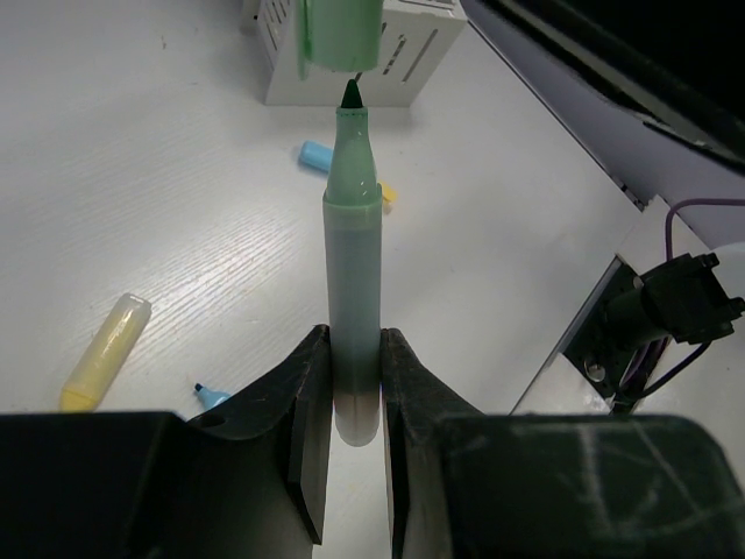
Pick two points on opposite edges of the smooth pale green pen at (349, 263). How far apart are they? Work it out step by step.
Actual size ≈ 1.3 cm
Opposite edges: (326, 263), (380, 263)
Size in the image = 380 - 326 = 54 px
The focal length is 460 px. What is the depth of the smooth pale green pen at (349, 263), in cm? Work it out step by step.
Distance from the camera = focal length · actual size / size in the image = 460 · 1.3 / 54 = 11.1 cm
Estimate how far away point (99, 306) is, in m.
0.33
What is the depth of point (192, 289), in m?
0.37
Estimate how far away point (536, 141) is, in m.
0.65
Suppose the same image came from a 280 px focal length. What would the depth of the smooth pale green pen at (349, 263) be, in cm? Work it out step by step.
Distance from the camera = focal length · actual size / size in the image = 280 · 1.3 / 54 = 6.7 cm
